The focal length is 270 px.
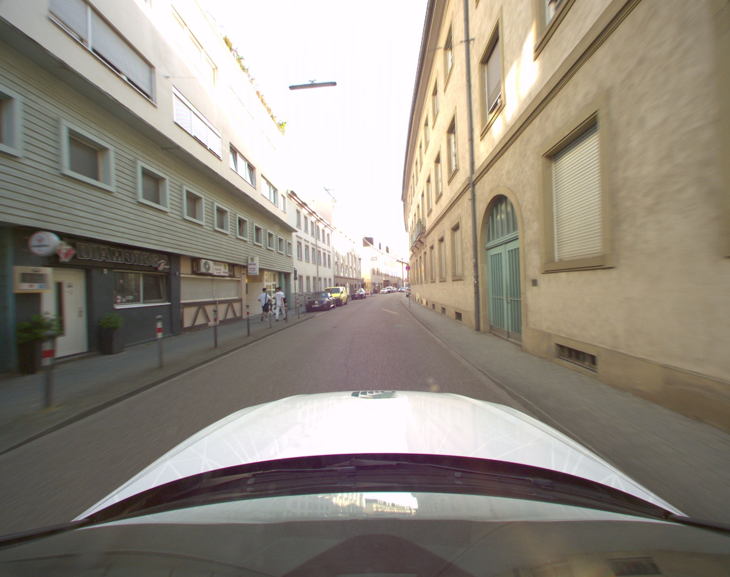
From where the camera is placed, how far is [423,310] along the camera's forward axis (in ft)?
54.0

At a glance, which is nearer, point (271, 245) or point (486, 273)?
point (486, 273)

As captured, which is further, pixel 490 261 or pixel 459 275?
pixel 459 275

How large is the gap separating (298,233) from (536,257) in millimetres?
22416

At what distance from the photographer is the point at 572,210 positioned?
4.77m

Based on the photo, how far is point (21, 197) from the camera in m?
5.31

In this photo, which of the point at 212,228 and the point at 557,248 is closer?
the point at 557,248

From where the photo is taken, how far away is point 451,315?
12.2m

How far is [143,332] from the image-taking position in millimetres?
8446

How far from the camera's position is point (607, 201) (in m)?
3.77

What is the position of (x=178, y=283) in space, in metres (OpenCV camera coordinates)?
(-6.91, -0.12, 9.85)

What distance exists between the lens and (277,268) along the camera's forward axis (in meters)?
19.2

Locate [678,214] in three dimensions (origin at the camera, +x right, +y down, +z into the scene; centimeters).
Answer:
(327, -76, 290)

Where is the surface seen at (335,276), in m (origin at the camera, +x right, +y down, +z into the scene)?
(-4.94, -1.46, 39.12)

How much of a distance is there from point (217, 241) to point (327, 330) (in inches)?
256

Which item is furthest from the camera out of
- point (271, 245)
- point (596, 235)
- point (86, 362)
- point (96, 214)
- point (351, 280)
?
point (351, 280)

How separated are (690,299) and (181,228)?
12.4m

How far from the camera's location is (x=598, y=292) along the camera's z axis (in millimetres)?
4037

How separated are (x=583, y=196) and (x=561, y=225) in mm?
696

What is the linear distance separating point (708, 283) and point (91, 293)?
1126 centimetres

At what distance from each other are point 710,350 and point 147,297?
1206cm

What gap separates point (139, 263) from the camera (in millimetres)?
8308

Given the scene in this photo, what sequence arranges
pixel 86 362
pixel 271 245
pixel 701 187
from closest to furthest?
pixel 701 187, pixel 86 362, pixel 271 245
